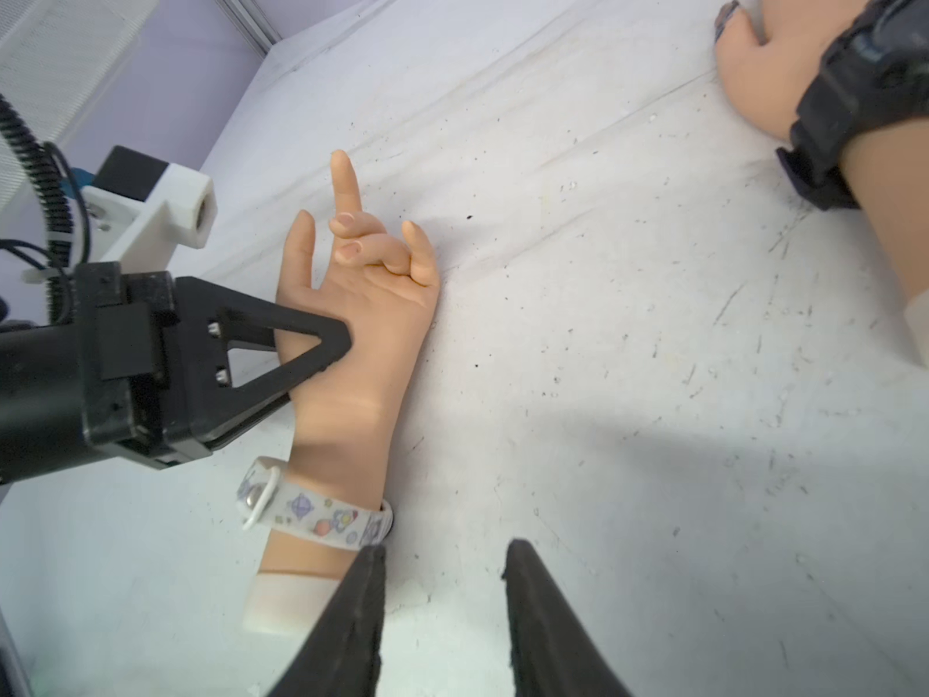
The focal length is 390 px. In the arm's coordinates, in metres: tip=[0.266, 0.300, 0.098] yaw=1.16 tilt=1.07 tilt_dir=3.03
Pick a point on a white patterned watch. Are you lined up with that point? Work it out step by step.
White patterned watch: at (325, 518)
Going straight down, the gripper lands at: (537, 576)
Offset right in the image ≈ -0.072 m
Offset up in the image ≈ 0.018 m
Image right, in the arm's axes = (cos(yaw), sin(yaw)) = (cos(1.16), sin(1.16)) = (0.399, 0.917)
Image up, in the arm's axes = (-sin(yaw), cos(yaw)) = (-0.917, 0.399)
Move = offset right × image right + offset up × image up = -0.072 × (0.399, 0.917) + 0.018 × (-0.917, 0.399) = (-0.045, -0.059) m
New position = tip + move = (0.266, 0.300) + (-0.045, -0.059) = (0.221, 0.241) m
Length of the move = √((-0.045)² + (-0.059)²) = 0.074 m
Lined up (within 0.02 m)? 0.074 ≥ 0.02, so no
